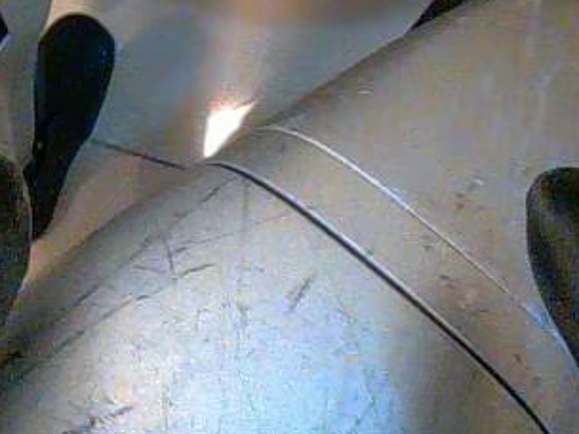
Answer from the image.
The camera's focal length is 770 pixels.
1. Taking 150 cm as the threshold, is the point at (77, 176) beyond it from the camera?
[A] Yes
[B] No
[B]
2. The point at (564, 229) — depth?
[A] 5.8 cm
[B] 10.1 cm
[B]
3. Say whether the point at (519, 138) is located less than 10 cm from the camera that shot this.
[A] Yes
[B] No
[B]
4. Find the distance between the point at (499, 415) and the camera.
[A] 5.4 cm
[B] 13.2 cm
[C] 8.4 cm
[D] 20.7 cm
[B]
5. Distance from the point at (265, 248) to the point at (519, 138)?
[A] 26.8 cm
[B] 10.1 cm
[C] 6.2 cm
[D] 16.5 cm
[C]
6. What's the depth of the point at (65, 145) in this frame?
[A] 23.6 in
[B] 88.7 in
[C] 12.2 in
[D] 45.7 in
[A]
